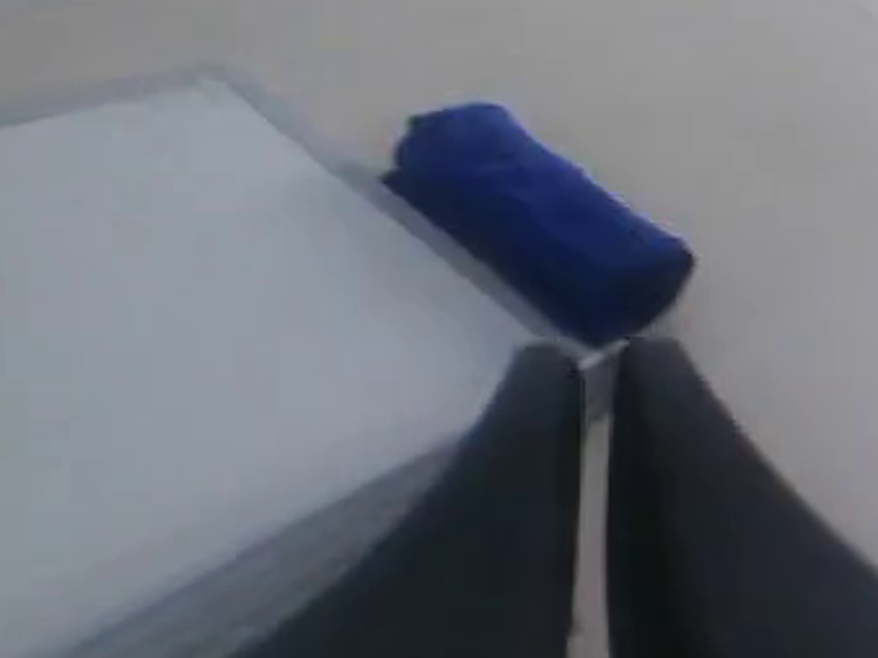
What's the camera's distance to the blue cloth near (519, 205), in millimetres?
Estimated at 585 millimetres.

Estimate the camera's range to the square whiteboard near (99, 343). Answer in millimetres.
The square whiteboard near (99, 343) sits about 500 millimetres away.

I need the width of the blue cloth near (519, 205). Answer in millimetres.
Maybe 62 millimetres.

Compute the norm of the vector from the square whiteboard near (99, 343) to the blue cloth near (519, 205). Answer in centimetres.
Just about 18.6 centimetres.

